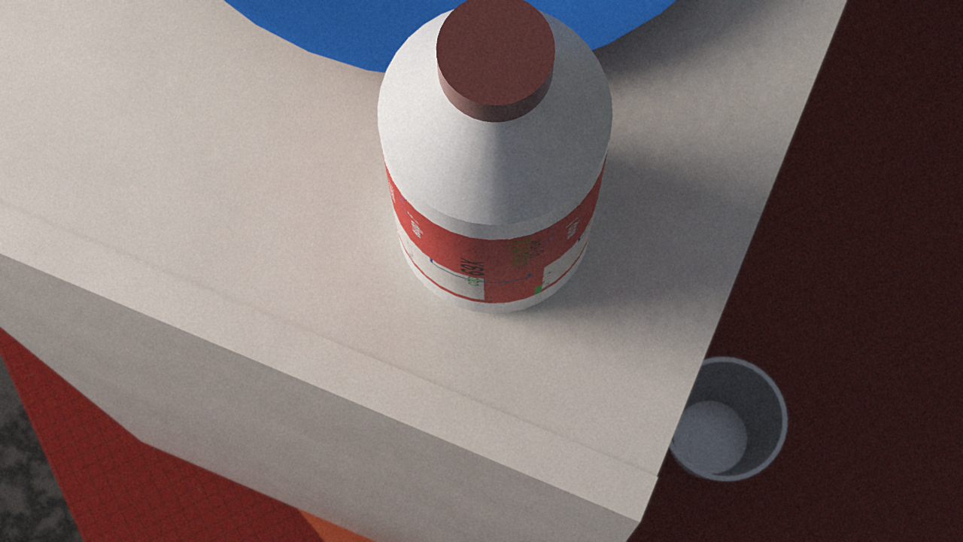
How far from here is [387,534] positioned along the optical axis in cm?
105.3

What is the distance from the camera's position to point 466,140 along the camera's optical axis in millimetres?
468

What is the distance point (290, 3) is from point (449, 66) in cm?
16.9

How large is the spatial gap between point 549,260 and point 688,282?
0.232ft

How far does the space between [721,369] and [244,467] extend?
0.31 meters

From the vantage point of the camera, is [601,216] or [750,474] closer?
[601,216]

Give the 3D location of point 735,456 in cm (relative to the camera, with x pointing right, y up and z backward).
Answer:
(16.6, -12.1, -116.4)

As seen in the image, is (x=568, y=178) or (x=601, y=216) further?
(x=601, y=216)

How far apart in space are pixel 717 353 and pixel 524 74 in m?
0.76

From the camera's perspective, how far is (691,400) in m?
1.16

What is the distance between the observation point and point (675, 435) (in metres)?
1.17

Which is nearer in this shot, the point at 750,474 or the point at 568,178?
the point at 568,178

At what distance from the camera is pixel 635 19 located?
59.6 cm

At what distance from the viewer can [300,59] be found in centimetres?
61.4

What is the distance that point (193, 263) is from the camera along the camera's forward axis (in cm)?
59.6

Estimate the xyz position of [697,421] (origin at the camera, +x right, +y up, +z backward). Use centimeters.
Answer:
(14.1, -9.9, -117.0)

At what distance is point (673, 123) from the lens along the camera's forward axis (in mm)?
608
